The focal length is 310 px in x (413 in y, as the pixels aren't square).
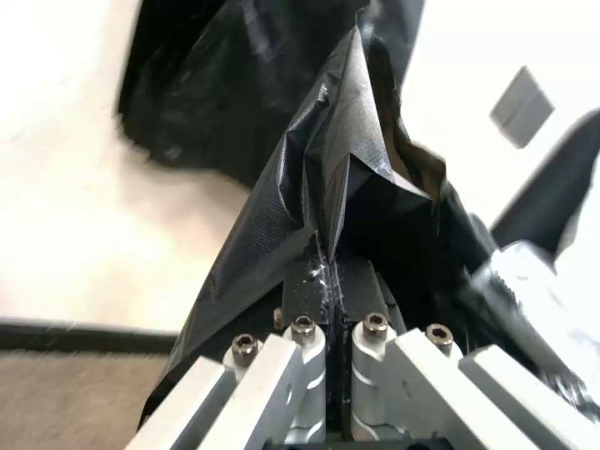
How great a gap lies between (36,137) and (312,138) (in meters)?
0.42

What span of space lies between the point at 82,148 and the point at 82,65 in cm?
8.7

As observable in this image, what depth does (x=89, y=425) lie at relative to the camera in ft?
1.74

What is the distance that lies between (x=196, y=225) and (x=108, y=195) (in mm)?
138

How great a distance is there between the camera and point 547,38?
0.49 metres

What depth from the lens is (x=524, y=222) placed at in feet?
1.81

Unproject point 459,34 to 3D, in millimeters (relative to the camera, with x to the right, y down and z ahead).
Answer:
(240, -220, 453)

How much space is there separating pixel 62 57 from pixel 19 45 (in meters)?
0.04

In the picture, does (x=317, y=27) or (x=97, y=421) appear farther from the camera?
(x=97, y=421)

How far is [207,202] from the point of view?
51.8 cm

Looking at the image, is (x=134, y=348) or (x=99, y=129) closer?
(x=99, y=129)

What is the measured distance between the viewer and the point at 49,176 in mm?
413

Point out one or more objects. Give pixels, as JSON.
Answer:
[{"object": "film", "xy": [325, 187]}]

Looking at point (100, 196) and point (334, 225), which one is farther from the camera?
point (100, 196)

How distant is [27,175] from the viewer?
0.40 m

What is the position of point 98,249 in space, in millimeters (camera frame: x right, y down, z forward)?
(-328, 24, 495)

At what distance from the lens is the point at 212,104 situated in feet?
1.16

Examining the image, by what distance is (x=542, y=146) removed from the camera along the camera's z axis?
1.818 ft
